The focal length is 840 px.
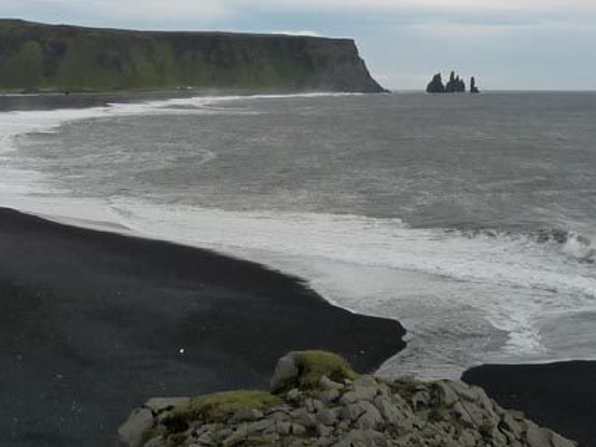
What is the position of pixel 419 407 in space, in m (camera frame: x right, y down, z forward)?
(1.48, 2.28, 11.44)

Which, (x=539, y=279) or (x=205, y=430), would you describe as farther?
(x=539, y=279)

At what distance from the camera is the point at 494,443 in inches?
437

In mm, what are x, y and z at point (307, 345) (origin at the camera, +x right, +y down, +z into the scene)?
(129, 2519, 18426)

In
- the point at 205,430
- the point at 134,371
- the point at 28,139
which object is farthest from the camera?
the point at 28,139

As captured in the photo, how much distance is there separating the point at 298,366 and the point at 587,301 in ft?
45.8

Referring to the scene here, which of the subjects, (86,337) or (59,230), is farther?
(59,230)

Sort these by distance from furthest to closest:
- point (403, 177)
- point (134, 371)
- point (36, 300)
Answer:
point (403, 177)
point (36, 300)
point (134, 371)

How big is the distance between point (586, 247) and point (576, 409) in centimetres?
1532

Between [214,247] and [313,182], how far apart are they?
2100 cm

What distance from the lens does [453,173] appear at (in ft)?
181

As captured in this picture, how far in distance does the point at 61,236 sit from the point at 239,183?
19.9 m

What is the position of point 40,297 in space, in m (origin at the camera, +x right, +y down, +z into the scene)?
(-6.23, 1.79, 20.06)

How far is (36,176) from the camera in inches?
1762

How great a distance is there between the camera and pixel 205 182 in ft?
153

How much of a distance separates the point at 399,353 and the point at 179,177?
31184 mm

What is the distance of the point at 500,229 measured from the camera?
34.0 meters

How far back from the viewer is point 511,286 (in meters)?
25.0

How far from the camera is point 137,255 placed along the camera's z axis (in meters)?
25.4

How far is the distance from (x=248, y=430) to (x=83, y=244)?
17.7 meters

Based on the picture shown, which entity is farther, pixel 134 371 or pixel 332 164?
pixel 332 164

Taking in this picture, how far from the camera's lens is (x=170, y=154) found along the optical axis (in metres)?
63.0

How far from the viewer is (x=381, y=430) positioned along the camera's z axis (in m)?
10.5
